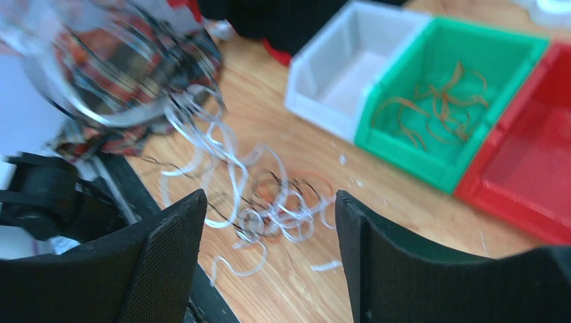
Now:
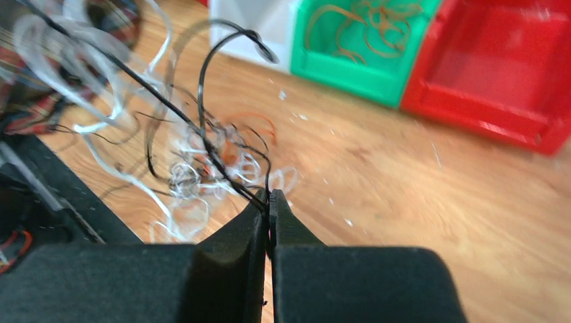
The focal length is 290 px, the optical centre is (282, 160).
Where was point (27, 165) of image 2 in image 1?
[114, 181]
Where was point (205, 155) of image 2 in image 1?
[269, 204]
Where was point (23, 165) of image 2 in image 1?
[110, 180]
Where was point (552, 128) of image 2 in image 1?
out of view
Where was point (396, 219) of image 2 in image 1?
hidden
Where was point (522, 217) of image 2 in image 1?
out of view
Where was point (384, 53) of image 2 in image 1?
[442, 137]
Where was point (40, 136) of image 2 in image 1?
[127, 157]
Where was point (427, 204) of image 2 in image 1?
hidden
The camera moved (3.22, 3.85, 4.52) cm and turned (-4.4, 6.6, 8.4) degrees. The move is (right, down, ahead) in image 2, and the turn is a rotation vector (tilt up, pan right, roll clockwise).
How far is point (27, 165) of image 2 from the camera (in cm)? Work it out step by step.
Same point in image 1: (114, 181)
Lens distortion: small
Corrected for the turn = (114, 181) rotated by (4.4, -6.6, -8.4) degrees = (71, 188)
Parallax in x = 71 − 27 = 44 px
Pixels from centre = 71 − 282 = -211 px
Depth = (focal length × move right − pixels from centre × move ahead) ÷ parallax = (290 × 3.22 − (-211) × 4.52) ÷ 44 = (933.8 − (-953.72)) ÷ 44 = 1887.52 ÷ 44 = 42.9 cm
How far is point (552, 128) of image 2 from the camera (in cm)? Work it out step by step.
Same point in image 1: out of view, so can't triangulate
Depth ≈ 21.0 cm
